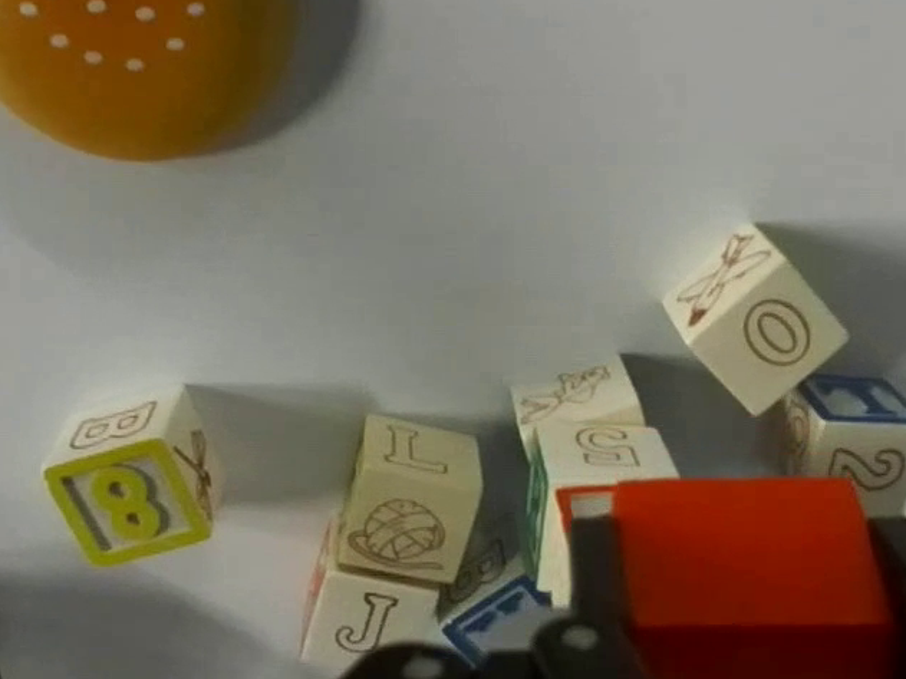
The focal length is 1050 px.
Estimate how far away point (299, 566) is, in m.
0.308
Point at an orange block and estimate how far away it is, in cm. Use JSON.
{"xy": [755, 597], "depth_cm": 15.1}
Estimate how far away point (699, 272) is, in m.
0.274
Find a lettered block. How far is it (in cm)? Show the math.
Location: (761, 332)
Endpoints: (703, 265), (805, 377)
Size in the image = √((805 - 703)² + (377 - 265)²) = 151 px
Real size ≈ 3.8 cm
Depth = focal length × real size / size in the image = 1050 × 3.8 / 151 = 26.4 cm
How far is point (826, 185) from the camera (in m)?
0.271
